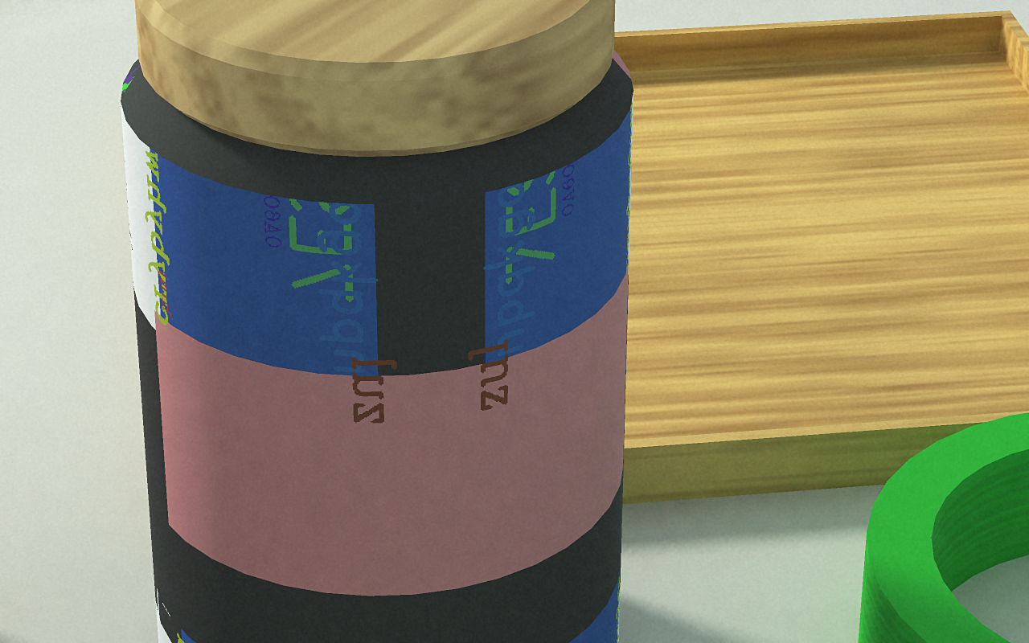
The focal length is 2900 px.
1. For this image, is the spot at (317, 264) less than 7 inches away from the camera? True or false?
false
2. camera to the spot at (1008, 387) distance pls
Maybe 23.0 inches.
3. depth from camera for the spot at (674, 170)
It's roughly 26.3 inches from the lens.
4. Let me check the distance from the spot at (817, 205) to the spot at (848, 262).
It comes to 1.1 inches.
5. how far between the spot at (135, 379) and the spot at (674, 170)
They're about 5.7 inches apart.
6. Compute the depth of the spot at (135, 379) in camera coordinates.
23.3 inches, roughly.
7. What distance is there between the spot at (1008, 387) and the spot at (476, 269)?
About 7.5 inches apart.
